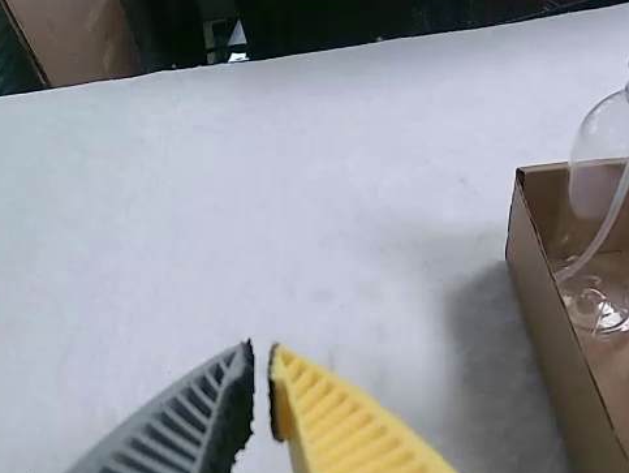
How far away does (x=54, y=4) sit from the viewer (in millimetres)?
1075

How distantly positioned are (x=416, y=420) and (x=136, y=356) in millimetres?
134

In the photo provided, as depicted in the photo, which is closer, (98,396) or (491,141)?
(98,396)

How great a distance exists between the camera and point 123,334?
29.0 centimetres

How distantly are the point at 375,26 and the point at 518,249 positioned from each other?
1.517 feet

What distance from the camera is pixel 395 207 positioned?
33.1 cm

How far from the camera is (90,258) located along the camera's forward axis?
13.08 inches

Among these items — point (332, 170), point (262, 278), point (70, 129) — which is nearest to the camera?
point (262, 278)

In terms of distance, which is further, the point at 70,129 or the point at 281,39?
the point at 281,39

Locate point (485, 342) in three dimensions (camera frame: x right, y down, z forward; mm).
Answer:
(75, 47, 263)

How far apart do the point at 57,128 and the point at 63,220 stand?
0.377 ft

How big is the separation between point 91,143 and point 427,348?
0.940 ft

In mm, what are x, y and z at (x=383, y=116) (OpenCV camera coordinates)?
(46, -81, 397)

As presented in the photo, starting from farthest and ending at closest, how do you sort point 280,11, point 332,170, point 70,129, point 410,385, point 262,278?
point 280,11
point 70,129
point 332,170
point 262,278
point 410,385

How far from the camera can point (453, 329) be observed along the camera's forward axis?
0.270 meters

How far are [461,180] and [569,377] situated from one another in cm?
16.0

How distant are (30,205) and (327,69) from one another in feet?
0.768

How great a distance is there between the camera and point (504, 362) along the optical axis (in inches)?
10.00

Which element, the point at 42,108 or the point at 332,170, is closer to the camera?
the point at 332,170

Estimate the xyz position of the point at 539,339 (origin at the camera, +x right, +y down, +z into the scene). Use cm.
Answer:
(9.0, 4.1, 23.9)

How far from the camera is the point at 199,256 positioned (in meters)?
0.323

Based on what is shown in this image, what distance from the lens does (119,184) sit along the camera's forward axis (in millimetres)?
380

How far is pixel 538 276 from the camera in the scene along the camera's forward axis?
0.229m
